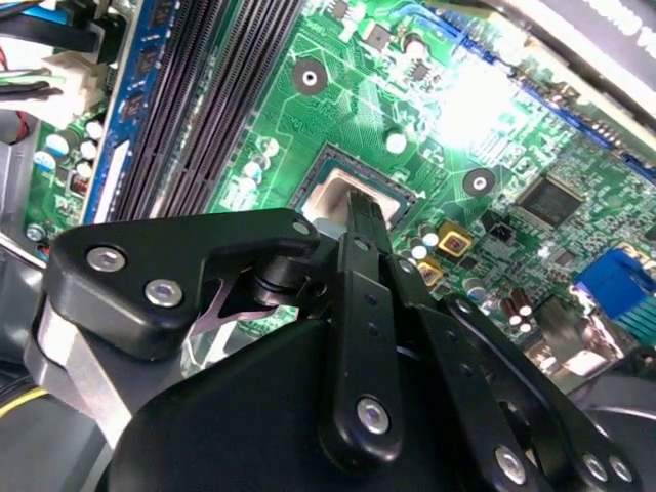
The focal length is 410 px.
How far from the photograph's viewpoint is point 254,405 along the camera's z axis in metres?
0.062

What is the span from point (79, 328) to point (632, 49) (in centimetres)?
10.3

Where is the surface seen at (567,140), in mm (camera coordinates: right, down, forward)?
(88, -37, 146)

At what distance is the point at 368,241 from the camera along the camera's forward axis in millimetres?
124

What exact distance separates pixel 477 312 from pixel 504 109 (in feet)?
0.239

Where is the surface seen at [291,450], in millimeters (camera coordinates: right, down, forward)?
(-5, 30, 59)

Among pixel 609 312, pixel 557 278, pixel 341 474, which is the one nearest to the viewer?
pixel 341 474

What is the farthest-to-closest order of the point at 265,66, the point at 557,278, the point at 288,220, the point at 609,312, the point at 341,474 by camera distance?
the point at 557,278 → the point at 609,312 → the point at 265,66 → the point at 288,220 → the point at 341,474

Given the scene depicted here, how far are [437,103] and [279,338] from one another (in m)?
0.105

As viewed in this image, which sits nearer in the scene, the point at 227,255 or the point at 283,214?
the point at 227,255

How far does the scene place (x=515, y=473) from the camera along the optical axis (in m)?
0.065

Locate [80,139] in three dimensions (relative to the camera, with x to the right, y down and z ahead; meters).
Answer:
(-0.093, -0.039, 0.151)

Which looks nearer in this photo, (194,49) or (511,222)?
(194,49)

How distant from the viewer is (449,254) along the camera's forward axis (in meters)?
0.175

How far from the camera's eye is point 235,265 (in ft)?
0.317

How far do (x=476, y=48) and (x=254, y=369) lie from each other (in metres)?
0.112

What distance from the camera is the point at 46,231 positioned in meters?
0.179

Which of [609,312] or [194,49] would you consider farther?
[609,312]

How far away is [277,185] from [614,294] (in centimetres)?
14.2

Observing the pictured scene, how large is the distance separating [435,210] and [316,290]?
7.6 cm

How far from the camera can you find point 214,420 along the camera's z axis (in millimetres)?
57

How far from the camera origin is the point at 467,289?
18.5 cm

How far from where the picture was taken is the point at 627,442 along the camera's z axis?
0.129m
